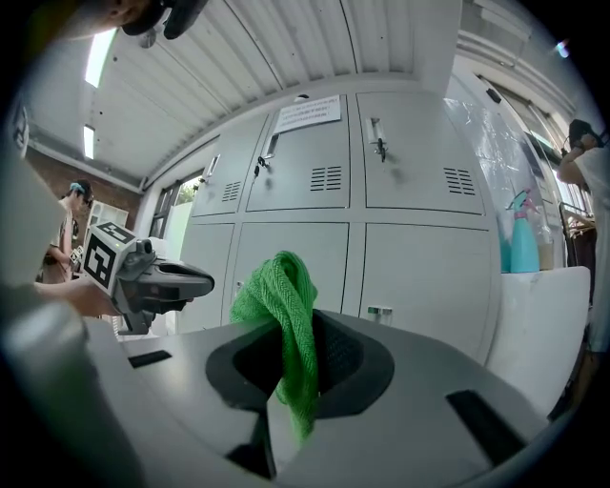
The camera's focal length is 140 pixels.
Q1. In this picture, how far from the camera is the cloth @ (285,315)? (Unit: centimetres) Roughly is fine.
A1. around 8 centimetres

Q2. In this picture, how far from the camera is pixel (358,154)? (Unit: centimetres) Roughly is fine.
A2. around 29 centimetres

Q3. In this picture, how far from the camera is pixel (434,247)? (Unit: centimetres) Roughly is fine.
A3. around 20 centimetres

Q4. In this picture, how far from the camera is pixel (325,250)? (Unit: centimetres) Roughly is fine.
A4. around 27 centimetres

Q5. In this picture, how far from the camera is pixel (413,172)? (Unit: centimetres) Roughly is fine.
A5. around 24 centimetres

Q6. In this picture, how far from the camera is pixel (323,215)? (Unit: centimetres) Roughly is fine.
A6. around 29 centimetres

